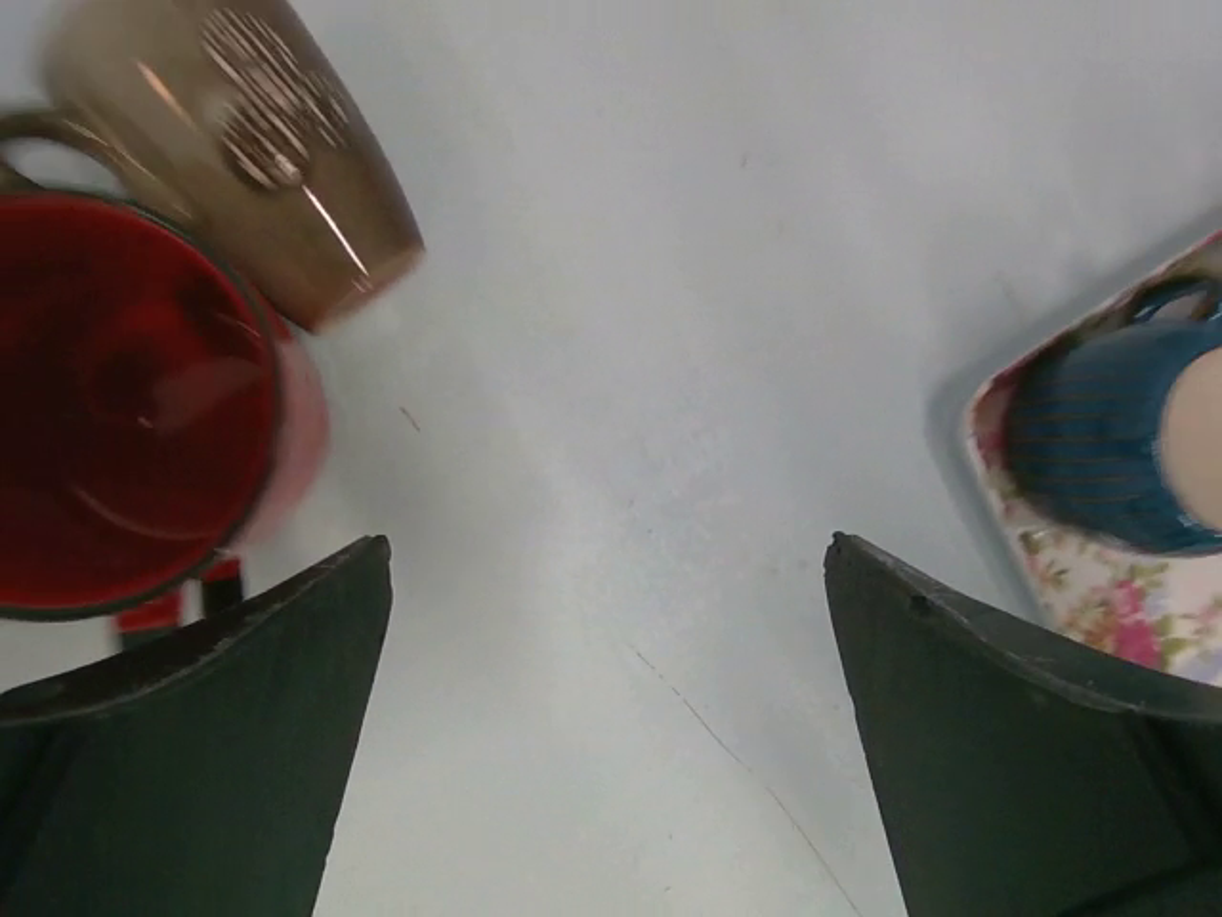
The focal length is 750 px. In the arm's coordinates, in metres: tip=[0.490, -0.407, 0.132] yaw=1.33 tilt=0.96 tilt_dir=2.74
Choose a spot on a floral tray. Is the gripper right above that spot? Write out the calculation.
Floral tray: pixel (1148, 610)
Spot straight below the gripper: (539, 533)
Gap right in the image ≈ 0.257 m
Gap up in the image ≈ -0.036 m
Image right, in the arm's axes = (cos(yaw), sin(yaw)) = (cos(1.33), sin(1.33)) = (0.238, 0.971)
Image up, in the arm's axes = (-sin(yaw), cos(yaw)) = (-0.971, 0.238)
Move = gap right · image right + gap up · image up = 0.257 · (0.238, 0.971) + (-0.036) · (-0.971, 0.238) = (0.096, 0.241) m
Goal = tip + move = (0.490, -0.407) + (0.096, 0.241) = (0.586, -0.166) m
Length of the move = √(0.096² + 0.241²) = 0.259 m
Lined up (within 0.02 m)? 0.259 ≥ 0.02, so no
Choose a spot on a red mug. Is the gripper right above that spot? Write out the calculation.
Red mug: pixel (163, 409)
Spot straight below the gripper: (539, 533)
Gap right in the image ≈ -0.117 m
Gap up in the image ≈ 0.039 m
Image right, in the arm's axes = (cos(yaw), sin(yaw)) = (cos(1.33), sin(1.33)) = (0.238, 0.971)
Image up, in the arm's axes = (-sin(yaw), cos(yaw)) = (-0.971, 0.238)
Move = gap right · image right + gap up · image up = -0.117 · (0.238, 0.971) + 0.039 · (-0.971, 0.238) = (-0.066, -0.104) m
Goal = tip + move = (0.490, -0.407) + (-0.066, -0.104) = (0.424, -0.511) m
Length of the move = √((-0.066)² + (-0.104)²) = 0.123 m
Lined up (within 0.02 m)? 0.123 ≥ 0.02, so no
